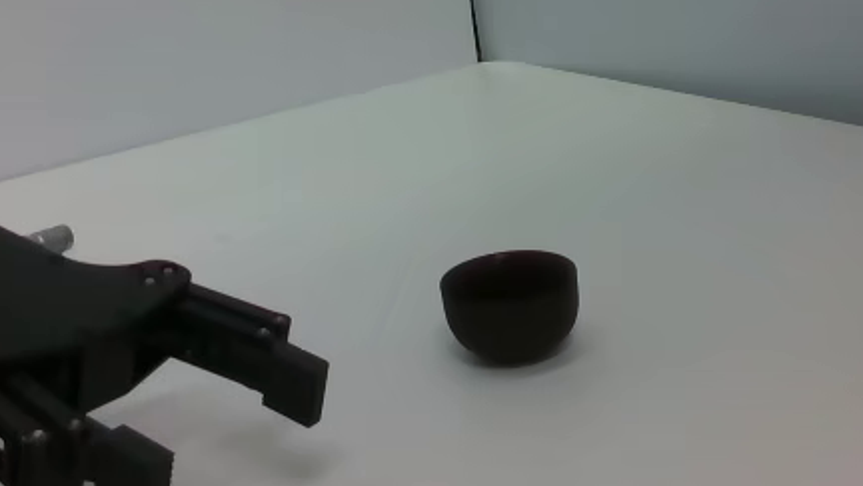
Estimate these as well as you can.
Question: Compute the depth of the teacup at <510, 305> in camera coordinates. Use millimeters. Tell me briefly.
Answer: The distance between the lens and the teacup at <510, 305> is 427 millimeters.

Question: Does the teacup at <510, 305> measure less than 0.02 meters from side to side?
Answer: nope

